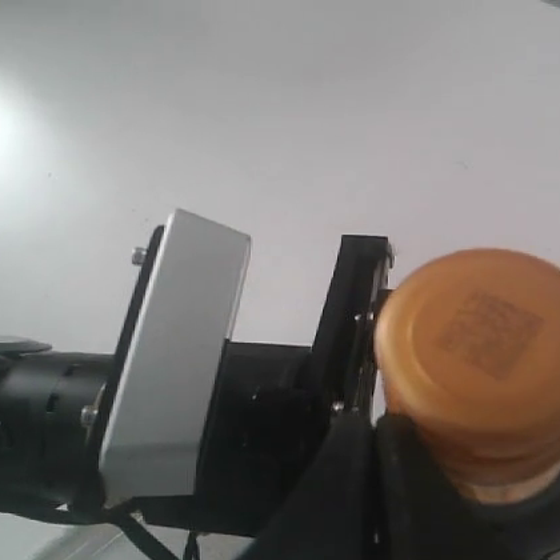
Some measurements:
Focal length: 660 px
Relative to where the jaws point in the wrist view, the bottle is 1 in up.
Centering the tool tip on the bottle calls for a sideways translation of 1 in right.
